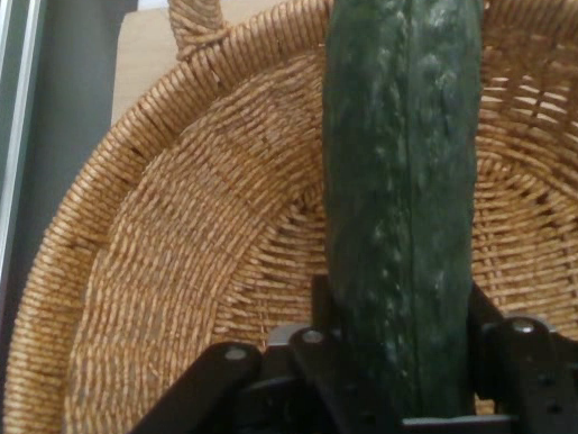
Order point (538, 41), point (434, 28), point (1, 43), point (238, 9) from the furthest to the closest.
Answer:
1. point (1, 43)
2. point (238, 9)
3. point (538, 41)
4. point (434, 28)

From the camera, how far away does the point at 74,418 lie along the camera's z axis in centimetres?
24.7

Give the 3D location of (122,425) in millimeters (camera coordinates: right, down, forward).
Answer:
(-62, 77, 254)

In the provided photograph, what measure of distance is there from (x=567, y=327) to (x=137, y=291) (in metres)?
0.158

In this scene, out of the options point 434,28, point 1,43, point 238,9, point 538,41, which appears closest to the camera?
point 434,28

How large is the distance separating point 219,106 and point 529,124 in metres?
0.114

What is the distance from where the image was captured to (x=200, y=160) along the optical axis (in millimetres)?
265

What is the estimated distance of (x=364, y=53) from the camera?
0.135 m

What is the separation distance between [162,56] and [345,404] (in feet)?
0.807

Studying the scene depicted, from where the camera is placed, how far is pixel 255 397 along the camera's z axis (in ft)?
0.426

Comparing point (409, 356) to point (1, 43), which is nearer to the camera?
point (409, 356)

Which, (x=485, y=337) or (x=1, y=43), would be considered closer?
(x=485, y=337)

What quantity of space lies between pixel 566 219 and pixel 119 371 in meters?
0.174

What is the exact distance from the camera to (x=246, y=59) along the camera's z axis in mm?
245

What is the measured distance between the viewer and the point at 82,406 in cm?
24.9

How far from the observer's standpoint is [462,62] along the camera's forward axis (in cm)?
13.5

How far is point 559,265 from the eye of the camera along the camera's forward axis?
24.8 cm

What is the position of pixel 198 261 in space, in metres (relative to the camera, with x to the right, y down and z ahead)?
(-0.037, 0.018, 0.275)

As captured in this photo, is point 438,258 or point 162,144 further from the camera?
point 162,144

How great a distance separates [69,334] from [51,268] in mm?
26

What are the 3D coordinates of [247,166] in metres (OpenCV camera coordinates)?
(-0.017, -0.020, 0.271)

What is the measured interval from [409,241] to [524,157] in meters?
0.134

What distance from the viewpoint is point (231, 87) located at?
252 mm
